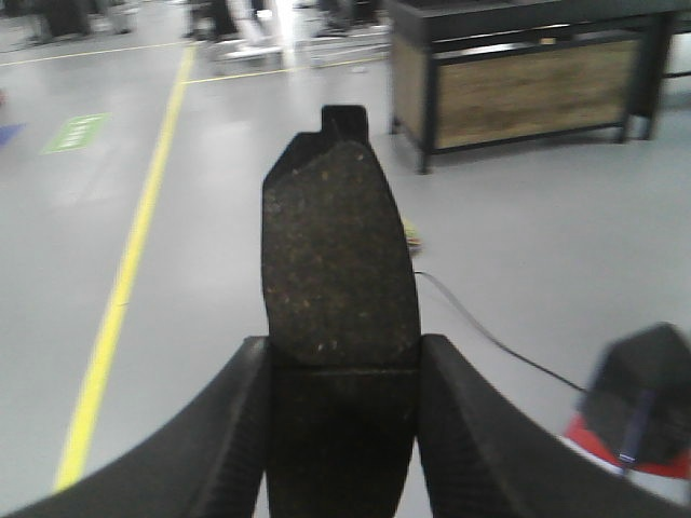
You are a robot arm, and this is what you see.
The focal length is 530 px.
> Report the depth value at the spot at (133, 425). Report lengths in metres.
~1.45 m
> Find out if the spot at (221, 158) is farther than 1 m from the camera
Yes
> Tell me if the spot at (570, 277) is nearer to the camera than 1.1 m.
No
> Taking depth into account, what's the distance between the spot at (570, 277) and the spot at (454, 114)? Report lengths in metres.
~1.07 m
